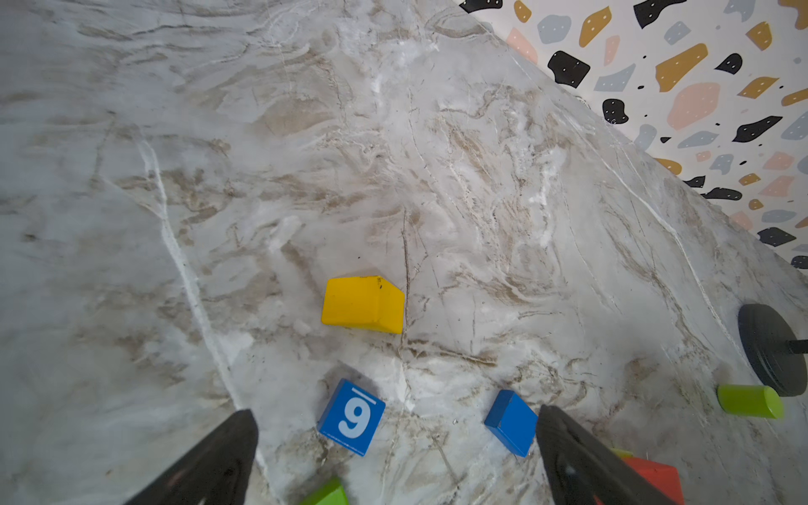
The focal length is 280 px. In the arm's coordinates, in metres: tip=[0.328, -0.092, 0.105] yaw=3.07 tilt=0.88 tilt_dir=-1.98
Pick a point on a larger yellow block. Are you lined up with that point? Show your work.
Larger yellow block: pixel (363, 304)
Where the gripper would land if lowered straight down: (343, 407)
Offset right in the image ≈ 0.007 m
Offset up in the image ≈ 0.056 m
Image right, in the arm's axes = (cos(yaw), sin(yaw)) = (cos(3.07), sin(3.07)) = (-0.997, 0.072)
Image up, in the arm's axes = (-sin(yaw), cos(yaw)) = (-0.072, -0.997)
Move = offset right × image right + offset up × image up = 0.007 × (-0.997, 0.072) + 0.056 × (-0.072, -0.997) = (-0.011, -0.055) m
New position = tip + move = (0.328, -0.092) + (-0.011, -0.055) = (0.317, -0.147) m
Length of the move = √((-0.011)² + (-0.055)²) = 0.056 m
Lined up (within 0.02 m)? 0.056 ≥ 0.02, so no
